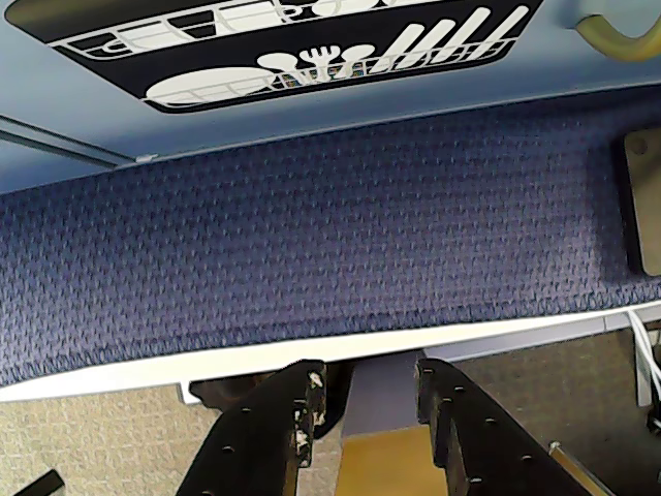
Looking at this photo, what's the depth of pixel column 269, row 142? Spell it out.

Twenty-nine centimetres.

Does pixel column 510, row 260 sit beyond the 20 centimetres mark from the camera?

Yep.

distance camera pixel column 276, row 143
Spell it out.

Twenty-nine centimetres.

